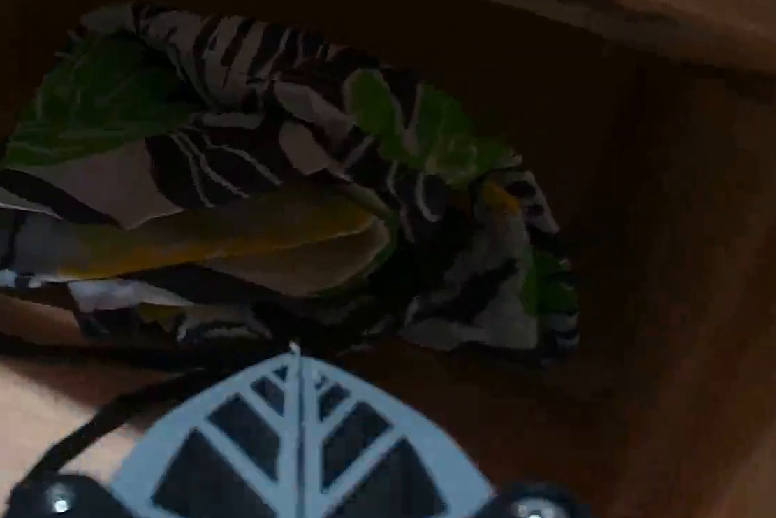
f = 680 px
What's the depth of the cloth located at (215,177) in this frame?
[A] 0.26 meters
[B] 0.15 meters
A
Please tell me how long the cloth located at (215,177) is.
[A] 0.22 meters
[B] 0.39 meters
A
